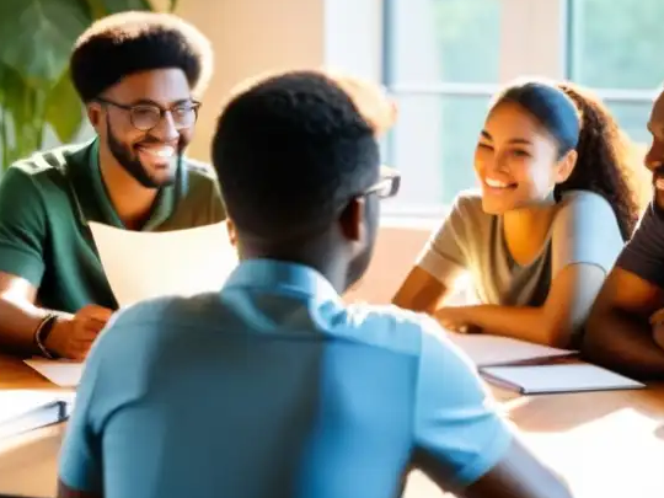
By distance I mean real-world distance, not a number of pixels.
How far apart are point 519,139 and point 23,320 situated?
956mm

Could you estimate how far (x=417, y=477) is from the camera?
2.16m

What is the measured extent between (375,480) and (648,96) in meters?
3.37

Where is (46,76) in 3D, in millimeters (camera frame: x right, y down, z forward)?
(-843, -507, 4931)

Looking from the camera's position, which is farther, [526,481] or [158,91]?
[158,91]

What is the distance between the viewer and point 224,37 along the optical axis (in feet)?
17.2

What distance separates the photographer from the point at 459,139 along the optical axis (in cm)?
522

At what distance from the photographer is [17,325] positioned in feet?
9.77

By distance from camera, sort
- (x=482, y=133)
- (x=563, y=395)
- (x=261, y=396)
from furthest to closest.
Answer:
(x=482, y=133) → (x=563, y=395) → (x=261, y=396)

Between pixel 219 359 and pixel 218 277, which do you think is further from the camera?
pixel 218 277

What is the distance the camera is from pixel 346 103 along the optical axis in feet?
5.59

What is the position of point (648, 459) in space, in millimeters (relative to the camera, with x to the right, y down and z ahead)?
(420, 278, 2234)

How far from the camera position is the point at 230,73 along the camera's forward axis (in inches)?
207

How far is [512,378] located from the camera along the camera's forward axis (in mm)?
2719

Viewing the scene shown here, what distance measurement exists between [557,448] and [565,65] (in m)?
2.86

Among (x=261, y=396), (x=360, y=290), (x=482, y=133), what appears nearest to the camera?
(x=261, y=396)

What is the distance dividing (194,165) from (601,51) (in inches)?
78.6

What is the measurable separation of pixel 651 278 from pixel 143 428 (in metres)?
1.50

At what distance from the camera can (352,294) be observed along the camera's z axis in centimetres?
481

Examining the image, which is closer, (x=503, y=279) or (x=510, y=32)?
(x=503, y=279)

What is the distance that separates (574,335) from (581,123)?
43 cm

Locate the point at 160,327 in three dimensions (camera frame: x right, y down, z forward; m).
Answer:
(-0.17, 0.08, 1.70)

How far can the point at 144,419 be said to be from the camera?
1.70 meters
